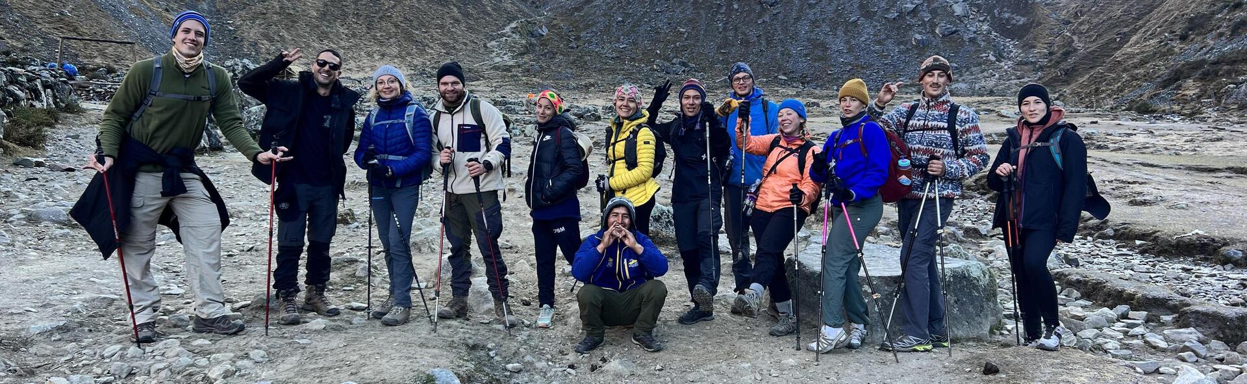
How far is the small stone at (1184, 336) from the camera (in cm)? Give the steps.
Edge pixels: (1164, 336), (1202, 333)
True size ≈ 32.0 cm
Size in the image = sqrt((1202 - 1164)^2 + (336 - 333)^2) = 38 px
Focal length ≈ 740 px
Distance = focal length * true size / size in the image = 740 * 32.0 / 38 = 623.2 cm
